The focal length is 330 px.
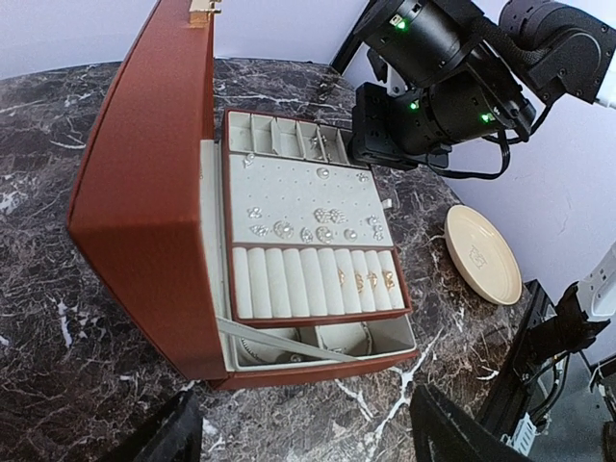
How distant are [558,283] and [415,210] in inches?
16.38

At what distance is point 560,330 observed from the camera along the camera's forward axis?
383 mm

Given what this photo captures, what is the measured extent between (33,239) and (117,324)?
0.117m

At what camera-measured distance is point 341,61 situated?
2.593 feet

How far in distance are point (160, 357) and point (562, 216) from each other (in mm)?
731

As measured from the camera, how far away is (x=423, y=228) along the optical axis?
0.497m

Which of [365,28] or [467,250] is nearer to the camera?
[365,28]

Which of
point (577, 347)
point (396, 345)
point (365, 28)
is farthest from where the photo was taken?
point (577, 347)

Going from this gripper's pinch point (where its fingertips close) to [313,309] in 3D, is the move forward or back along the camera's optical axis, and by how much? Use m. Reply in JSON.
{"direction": "forward", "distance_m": 0.148}

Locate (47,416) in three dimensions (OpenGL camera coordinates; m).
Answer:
(-0.184, -0.134, -0.165)

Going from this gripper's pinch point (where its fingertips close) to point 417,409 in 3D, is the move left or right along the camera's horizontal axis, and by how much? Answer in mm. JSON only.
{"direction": "right", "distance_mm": 32}

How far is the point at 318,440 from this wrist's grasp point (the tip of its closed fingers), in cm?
19.9

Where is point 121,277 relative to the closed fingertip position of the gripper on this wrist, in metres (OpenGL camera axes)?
(-0.046, 0.043, 0.019)

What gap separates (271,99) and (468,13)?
0.414 m

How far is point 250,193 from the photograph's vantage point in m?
0.270

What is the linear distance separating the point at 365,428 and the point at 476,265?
14.12 inches

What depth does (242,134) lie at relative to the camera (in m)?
0.302

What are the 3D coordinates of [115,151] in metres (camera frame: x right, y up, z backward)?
(-0.043, 0.019, -0.067)

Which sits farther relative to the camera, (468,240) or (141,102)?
(468,240)

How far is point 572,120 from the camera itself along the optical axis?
463mm

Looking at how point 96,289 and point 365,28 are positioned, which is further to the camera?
point 96,289

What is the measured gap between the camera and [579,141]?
0.464 metres

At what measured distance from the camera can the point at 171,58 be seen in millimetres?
93

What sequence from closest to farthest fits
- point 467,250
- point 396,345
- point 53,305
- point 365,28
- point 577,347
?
point 365,28, point 53,305, point 396,345, point 577,347, point 467,250

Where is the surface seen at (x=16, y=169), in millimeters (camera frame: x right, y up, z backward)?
(-298, 66, -255)

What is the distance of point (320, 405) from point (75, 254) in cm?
25.6

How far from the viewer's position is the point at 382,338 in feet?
0.990
